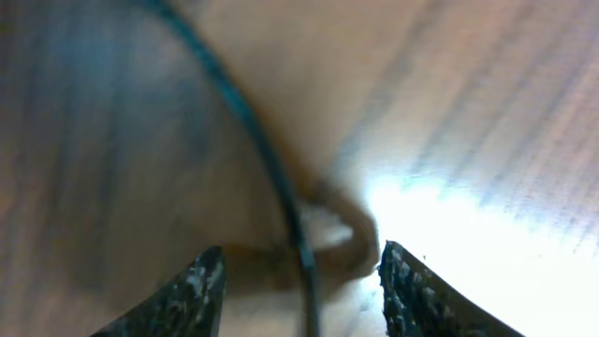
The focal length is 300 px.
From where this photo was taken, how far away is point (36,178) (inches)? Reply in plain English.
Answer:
I'd say 3.5 inches.
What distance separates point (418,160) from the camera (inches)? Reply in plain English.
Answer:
It's about 3.8 inches away.
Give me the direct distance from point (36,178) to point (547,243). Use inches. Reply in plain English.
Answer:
6.7 inches or so.
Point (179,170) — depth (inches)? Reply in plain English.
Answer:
Approximately 3.6 inches.
